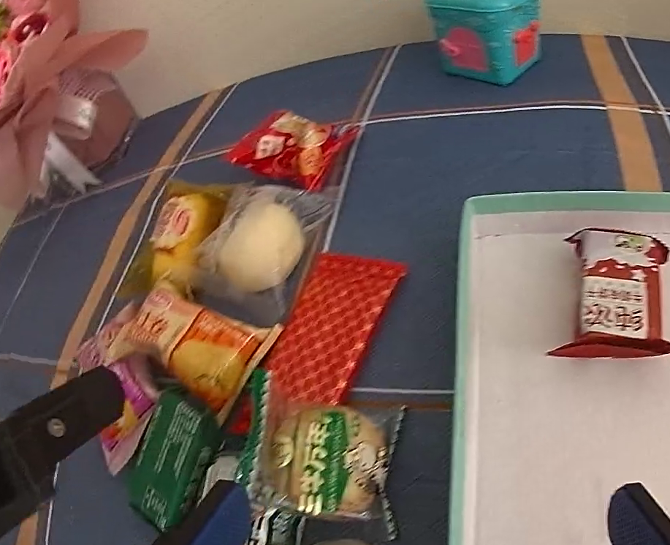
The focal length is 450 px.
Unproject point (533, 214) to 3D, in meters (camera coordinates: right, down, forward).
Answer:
(0.108, -0.035, 0.231)

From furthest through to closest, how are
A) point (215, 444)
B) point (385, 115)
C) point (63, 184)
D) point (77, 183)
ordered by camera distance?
1. point (63, 184)
2. point (77, 183)
3. point (385, 115)
4. point (215, 444)

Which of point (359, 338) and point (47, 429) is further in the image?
point (359, 338)

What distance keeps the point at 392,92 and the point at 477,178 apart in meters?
0.15

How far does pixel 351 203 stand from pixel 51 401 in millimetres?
234

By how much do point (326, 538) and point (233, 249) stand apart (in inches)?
6.69

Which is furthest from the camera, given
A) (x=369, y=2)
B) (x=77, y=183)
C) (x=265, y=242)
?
(x=77, y=183)

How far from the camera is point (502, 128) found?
1.000 ft

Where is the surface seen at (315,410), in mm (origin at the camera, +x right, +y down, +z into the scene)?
(-9, 59, 187)

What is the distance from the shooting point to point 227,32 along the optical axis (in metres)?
0.48

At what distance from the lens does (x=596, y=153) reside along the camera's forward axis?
0.26 metres

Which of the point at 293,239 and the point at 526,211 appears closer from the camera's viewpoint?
the point at 526,211

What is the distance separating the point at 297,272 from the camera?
0.29 m

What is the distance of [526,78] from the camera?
343 millimetres

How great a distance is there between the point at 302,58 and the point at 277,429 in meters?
0.44

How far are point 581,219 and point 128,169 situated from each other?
490 millimetres

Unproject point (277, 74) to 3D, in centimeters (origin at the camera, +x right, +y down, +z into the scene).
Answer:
(-7.7, -23.7, 50.0)

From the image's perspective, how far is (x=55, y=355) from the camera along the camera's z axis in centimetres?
35.4

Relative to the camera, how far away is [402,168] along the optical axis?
0.31m

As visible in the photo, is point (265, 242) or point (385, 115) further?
point (385, 115)

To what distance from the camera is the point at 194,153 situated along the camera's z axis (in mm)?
447

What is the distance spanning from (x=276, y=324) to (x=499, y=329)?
123 mm

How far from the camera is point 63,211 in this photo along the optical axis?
53.0 cm
